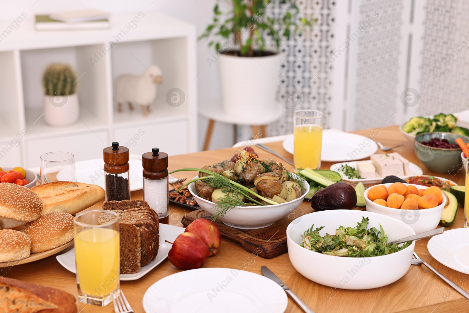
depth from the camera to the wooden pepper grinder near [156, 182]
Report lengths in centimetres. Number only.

151.9

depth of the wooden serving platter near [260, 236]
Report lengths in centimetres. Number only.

146.4

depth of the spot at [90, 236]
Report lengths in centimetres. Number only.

122.4

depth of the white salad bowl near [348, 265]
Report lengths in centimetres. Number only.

127.9

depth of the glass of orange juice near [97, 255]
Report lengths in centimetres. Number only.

123.9

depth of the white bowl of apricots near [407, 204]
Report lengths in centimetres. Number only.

148.9

